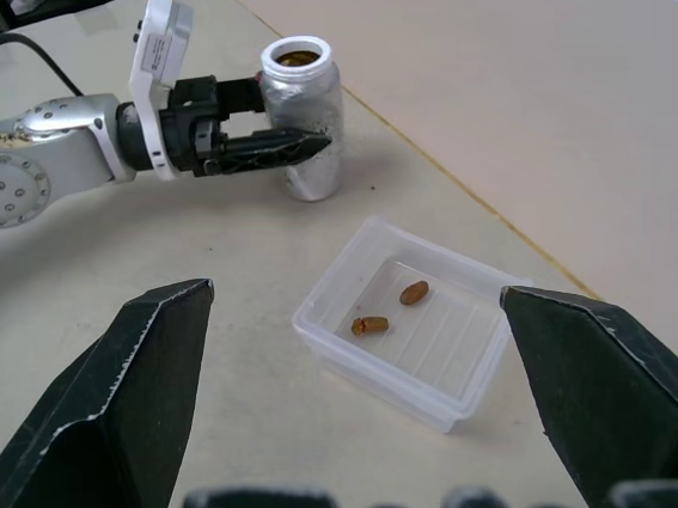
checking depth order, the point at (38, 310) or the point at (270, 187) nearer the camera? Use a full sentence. Between the point at (38, 310) and the point at (270, 187), the one closer to the camera is the point at (38, 310).
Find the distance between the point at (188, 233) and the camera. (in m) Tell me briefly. The point at (188, 233) sits 0.337 metres from the camera.
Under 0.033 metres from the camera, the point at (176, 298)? No
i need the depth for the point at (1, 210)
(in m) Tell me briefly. The depth at the point at (1, 210) is 0.292 metres.
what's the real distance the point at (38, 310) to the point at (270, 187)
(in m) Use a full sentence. Measured point to point, the point at (38, 310) and the point at (270, 187) are 0.181 metres apart.
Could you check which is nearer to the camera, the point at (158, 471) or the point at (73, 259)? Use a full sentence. In the depth comparison of the point at (158, 471) and the point at (73, 259), the closer one is the point at (158, 471).
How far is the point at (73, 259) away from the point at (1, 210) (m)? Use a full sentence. The point at (73, 259) and the point at (1, 210) are 0.053 metres apart.
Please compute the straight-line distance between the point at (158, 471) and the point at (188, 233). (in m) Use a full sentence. Taking depth into account, the point at (158, 471) and the point at (188, 233) are 0.282 metres apart.
